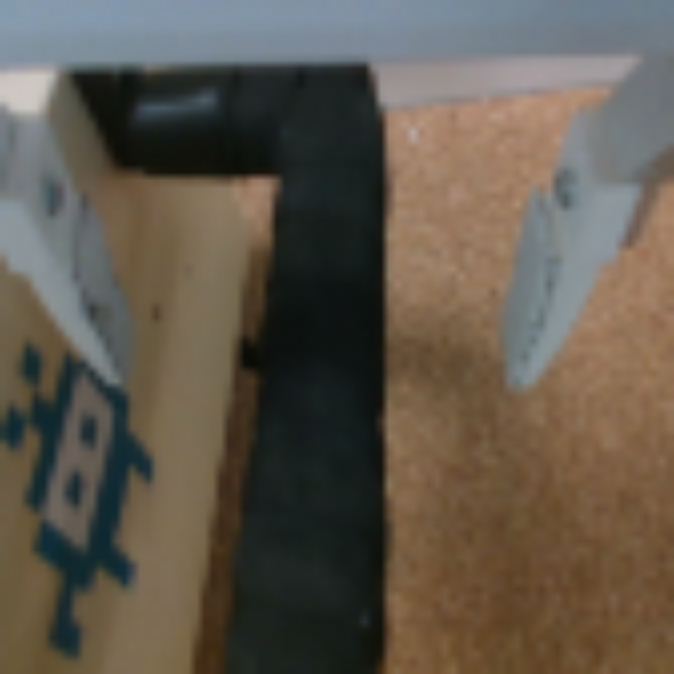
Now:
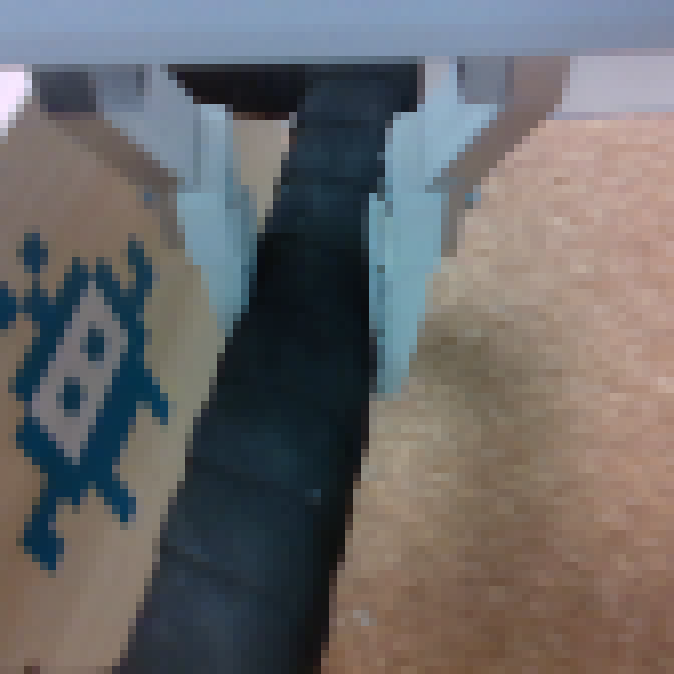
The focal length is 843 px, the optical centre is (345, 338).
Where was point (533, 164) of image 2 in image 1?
hidden
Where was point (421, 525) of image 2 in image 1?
hidden
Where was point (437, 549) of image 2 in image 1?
hidden
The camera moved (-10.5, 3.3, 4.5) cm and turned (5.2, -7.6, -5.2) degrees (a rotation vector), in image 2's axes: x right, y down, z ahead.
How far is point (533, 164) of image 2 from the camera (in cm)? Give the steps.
In image 1: hidden, so can't triangulate
Depth by eye ≈ 40.2 cm
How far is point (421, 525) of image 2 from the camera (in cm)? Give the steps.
In image 1: hidden, so can't triangulate
Depth by eye ≈ 29.8 cm
